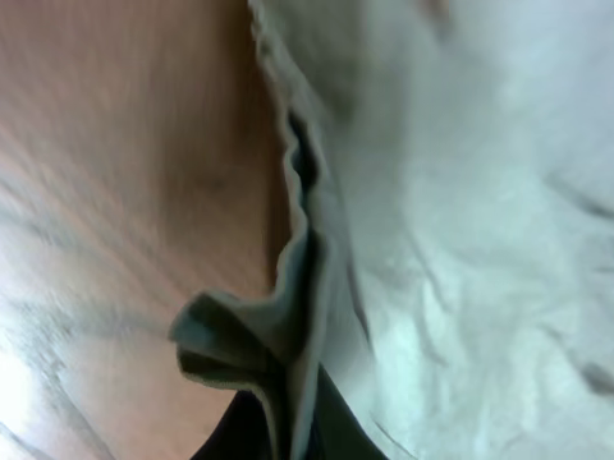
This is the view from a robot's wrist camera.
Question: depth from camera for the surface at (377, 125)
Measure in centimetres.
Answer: around 19.2 centimeters

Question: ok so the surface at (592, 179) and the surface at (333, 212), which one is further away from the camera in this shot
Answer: the surface at (592, 179)

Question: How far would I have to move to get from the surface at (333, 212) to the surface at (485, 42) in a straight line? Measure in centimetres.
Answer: around 10.8 centimeters

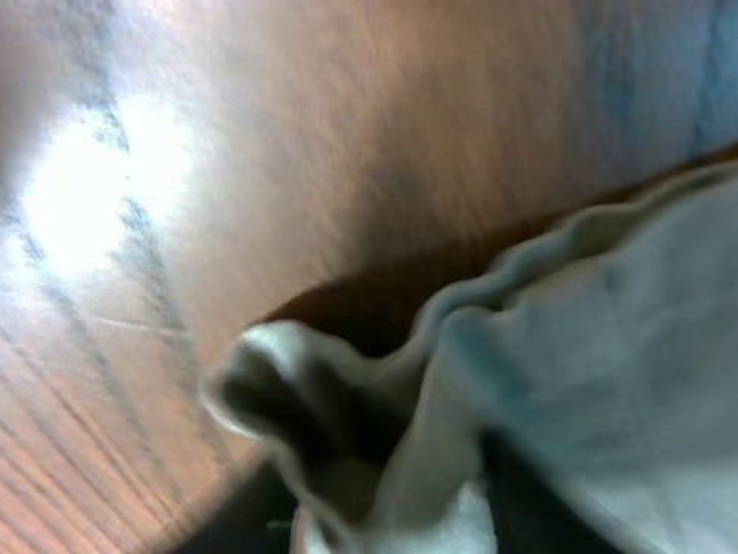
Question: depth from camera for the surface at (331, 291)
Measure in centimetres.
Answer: around 7.7 centimeters

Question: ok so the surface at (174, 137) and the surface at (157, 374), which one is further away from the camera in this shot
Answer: the surface at (157, 374)

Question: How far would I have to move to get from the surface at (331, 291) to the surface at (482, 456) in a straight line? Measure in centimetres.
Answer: around 3.6 centimeters

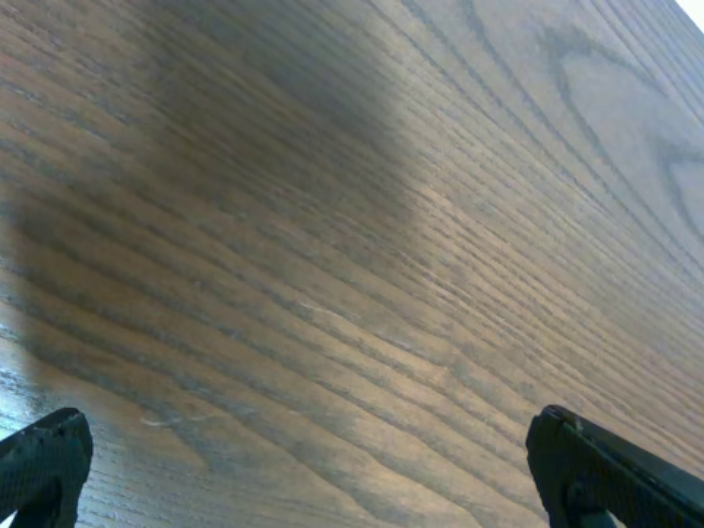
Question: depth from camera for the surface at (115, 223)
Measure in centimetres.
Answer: around 15.3 centimeters

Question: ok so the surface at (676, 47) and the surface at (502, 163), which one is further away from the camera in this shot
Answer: the surface at (676, 47)

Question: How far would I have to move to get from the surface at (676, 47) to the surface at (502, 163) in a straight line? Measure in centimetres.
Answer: around 17.9 centimeters

